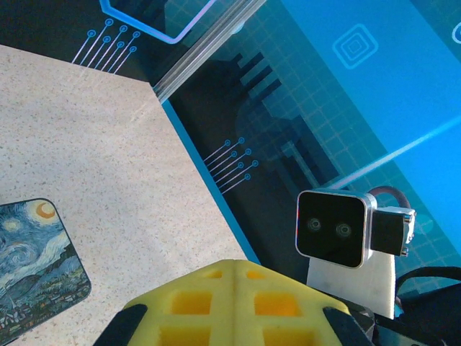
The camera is 39.8 cm above the tabletop.
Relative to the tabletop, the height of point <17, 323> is 7.3 cm.
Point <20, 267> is 7.4 cm above the tabletop.
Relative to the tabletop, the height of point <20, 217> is 7.5 cm.
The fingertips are 34.0 cm off the tabletop.
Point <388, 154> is 40.6 cm above the tabletop.
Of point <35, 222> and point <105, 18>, point <35, 222> is lower.
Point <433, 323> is 36.5 cm above the tabletop.
